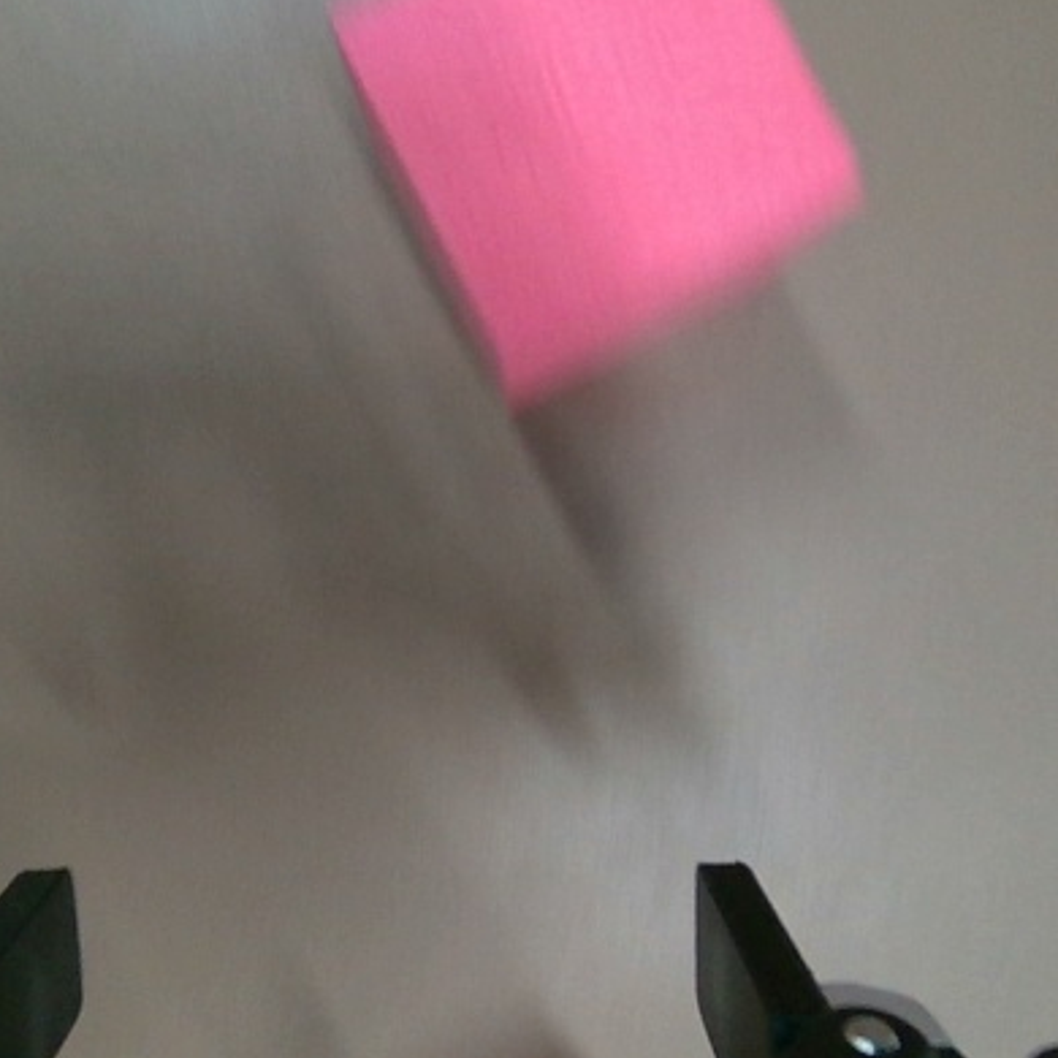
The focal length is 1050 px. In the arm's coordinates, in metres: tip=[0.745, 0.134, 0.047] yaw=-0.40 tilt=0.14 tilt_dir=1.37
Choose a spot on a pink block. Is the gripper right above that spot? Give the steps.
Pink block: at (611, 134)
Going straight down, the gripper lands at: (410, 797)
Offset right in the image ≈ 0.035 m
Offset up in the image ≈ 0.112 m
Image right, in the arm's axes = (cos(yaw), sin(yaw)) = (cos(-0.40), sin(-0.40)) = (0.921, -0.389)
Image up, in the arm's axes = (-sin(yaw), cos(yaw)) = (0.389, 0.921)
Move = offset right × image right + offset up × image up = 0.035 × (0.921, -0.389) + 0.112 × (0.389, 0.921) = (0.076, 0.090) m
Target = tip + move = (0.745, 0.134) + (0.076, 0.090) = (0.821, 0.224) m
Distance to move = √(0.076² + 0.090²) = 0.118 m
Lined up (within 0.02 m)? 0.118 ≥ 0.02, so no
